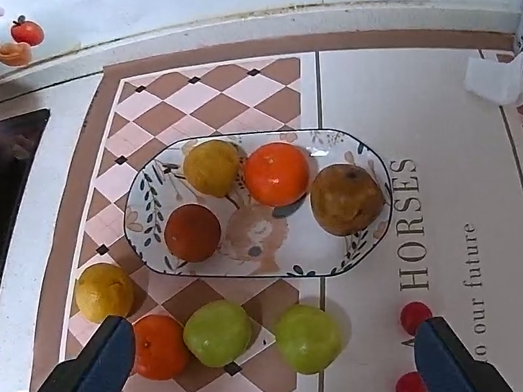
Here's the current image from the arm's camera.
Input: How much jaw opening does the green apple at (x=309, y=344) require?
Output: 2.3 in.
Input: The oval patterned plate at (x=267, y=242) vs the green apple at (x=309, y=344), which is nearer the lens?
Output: The green apple.
